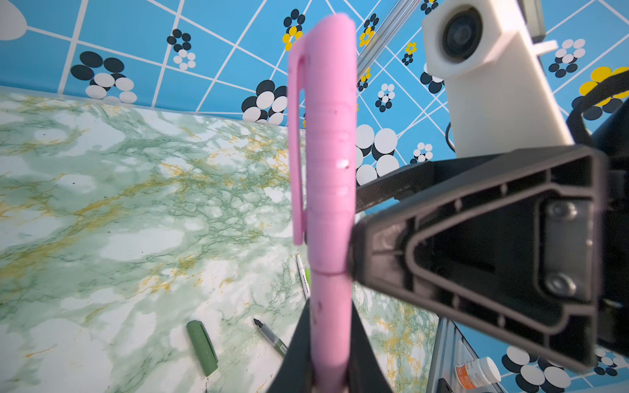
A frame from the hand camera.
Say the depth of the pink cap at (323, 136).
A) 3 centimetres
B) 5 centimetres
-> B)
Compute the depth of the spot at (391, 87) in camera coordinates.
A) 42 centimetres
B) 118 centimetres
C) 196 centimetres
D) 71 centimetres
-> D)
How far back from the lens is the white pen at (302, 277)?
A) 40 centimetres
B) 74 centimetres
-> A)
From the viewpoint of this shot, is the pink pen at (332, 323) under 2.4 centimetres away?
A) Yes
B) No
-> B)
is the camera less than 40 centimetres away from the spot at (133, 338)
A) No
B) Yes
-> B)
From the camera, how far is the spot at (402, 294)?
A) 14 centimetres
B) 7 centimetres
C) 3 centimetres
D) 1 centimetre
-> B)
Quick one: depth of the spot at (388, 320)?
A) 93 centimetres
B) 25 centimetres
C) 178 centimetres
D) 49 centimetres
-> D)
